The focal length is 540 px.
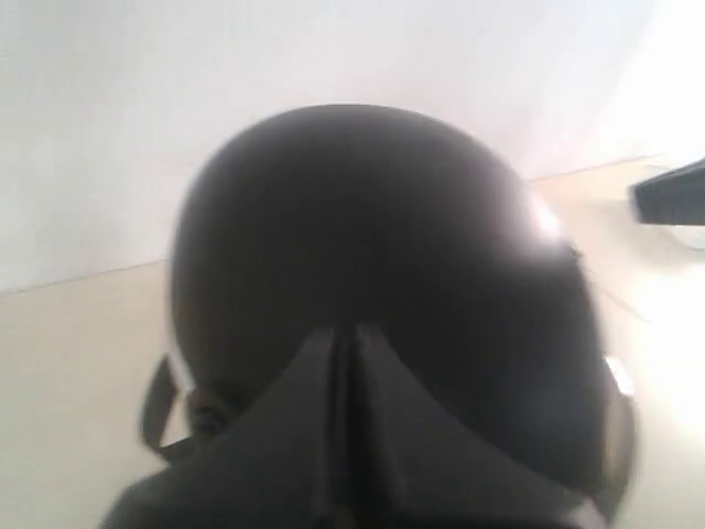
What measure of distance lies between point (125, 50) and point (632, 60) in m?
0.996

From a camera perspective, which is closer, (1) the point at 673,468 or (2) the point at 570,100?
(1) the point at 673,468

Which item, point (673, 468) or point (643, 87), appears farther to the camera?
point (643, 87)

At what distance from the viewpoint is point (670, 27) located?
3.680 feet

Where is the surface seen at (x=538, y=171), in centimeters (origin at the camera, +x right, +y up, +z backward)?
(40.7, 14.9, -117.9)

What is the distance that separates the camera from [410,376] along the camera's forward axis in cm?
9.2

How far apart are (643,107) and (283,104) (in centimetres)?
97.2

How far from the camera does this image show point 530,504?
0.053 m

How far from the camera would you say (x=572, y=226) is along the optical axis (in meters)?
1.081

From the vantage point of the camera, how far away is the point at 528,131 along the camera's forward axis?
3.480 feet

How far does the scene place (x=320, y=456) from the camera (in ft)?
0.214

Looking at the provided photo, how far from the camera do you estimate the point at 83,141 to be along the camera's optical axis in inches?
22.95

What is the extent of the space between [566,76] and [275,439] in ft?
3.568

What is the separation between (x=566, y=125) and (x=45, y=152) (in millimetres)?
955

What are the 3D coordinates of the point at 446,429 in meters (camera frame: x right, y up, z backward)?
(0.013, -0.026, -0.075)

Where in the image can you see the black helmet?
(353,220)

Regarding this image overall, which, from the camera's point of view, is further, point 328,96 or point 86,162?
point 328,96

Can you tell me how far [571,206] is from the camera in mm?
1156
